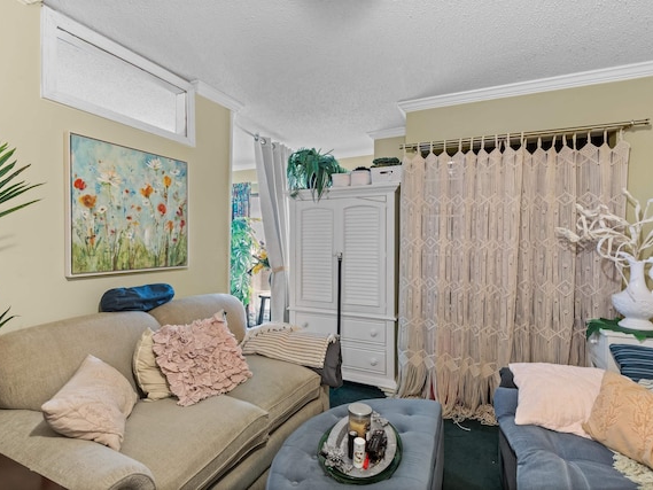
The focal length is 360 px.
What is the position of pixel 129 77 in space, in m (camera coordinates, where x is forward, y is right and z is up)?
(2.35, -1.31, 1.11)

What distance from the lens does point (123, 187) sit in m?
2.16

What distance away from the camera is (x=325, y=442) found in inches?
60.5

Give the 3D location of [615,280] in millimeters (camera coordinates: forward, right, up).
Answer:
(2518, 1963, -242)

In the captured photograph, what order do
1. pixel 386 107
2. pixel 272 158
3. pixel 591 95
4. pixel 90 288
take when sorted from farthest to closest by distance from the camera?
pixel 272 158
pixel 386 107
pixel 591 95
pixel 90 288

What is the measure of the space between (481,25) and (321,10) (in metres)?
0.87

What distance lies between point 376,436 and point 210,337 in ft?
3.48

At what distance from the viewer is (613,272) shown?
2.52 meters

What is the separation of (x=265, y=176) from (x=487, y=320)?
242 cm

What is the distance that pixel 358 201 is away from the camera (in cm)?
326

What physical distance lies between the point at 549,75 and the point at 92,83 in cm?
312

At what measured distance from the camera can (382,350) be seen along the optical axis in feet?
10.4

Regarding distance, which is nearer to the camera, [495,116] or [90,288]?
[90,288]

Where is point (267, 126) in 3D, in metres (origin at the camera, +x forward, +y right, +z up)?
(3.57, -0.59, 1.17)

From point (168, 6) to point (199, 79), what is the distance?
2.68 ft

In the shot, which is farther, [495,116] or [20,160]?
[495,116]

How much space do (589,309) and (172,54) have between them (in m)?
3.25

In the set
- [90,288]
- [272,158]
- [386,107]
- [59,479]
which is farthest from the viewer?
[272,158]

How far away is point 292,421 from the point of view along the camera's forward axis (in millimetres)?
2042

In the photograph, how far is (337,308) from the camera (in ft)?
10.8

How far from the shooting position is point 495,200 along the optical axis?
2.74 meters

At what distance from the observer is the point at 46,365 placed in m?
1.54

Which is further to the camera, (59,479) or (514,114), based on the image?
(514,114)
